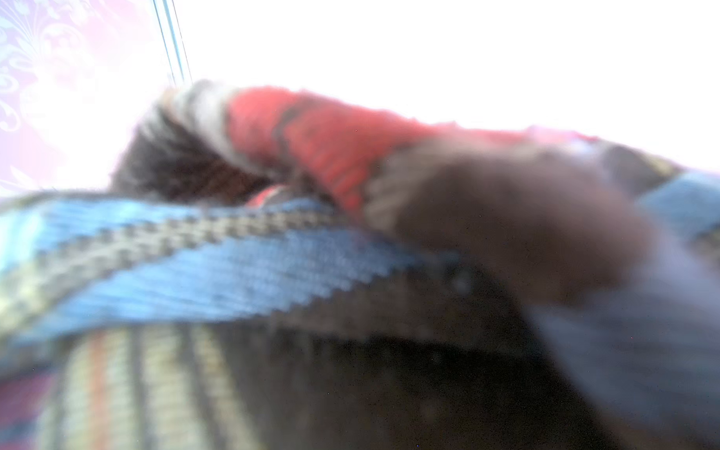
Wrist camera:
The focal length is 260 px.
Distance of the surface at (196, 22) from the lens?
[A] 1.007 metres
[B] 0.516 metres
B
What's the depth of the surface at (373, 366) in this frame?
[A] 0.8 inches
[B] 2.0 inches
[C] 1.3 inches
B
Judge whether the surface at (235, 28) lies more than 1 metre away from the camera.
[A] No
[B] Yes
A
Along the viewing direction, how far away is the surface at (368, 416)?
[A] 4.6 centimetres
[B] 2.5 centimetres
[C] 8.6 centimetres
A
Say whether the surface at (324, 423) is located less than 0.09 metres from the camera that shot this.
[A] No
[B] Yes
B
